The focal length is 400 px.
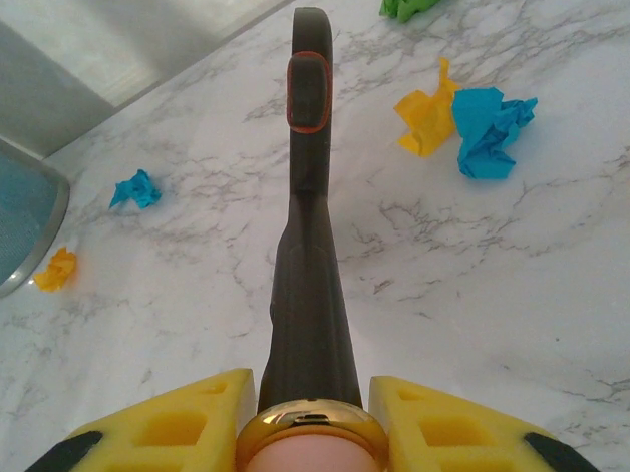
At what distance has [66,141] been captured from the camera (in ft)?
2.43

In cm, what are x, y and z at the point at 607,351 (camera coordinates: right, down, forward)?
(13.7, 5.4, 18.4)

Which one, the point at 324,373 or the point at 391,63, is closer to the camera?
the point at 324,373

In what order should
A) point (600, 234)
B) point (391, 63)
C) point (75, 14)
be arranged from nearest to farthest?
point (600, 234) < point (391, 63) < point (75, 14)

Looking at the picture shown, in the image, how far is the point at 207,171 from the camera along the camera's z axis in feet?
1.39

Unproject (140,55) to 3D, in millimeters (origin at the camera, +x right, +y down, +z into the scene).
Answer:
(-254, -264, 574)

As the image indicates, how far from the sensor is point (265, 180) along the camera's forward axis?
0.37 m

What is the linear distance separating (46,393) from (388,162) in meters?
0.42

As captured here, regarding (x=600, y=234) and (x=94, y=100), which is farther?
(x=94, y=100)

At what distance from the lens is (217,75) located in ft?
1.66

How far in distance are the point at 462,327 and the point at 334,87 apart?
25.1cm

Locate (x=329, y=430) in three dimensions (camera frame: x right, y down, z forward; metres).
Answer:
(0.003, 0.034, 0.069)

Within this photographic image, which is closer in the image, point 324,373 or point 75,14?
point 324,373

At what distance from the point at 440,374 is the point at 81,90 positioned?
0.68 m

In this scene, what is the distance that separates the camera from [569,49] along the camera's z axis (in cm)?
26.2

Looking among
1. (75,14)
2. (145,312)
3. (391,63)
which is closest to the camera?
(391,63)

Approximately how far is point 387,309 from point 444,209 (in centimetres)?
7.5

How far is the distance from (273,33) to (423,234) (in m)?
0.35

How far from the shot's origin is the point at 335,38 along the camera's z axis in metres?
0.41

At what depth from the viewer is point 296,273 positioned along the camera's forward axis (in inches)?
4.43

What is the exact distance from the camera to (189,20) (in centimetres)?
52.6

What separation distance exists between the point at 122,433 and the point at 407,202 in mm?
240

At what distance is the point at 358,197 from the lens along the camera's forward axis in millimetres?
301
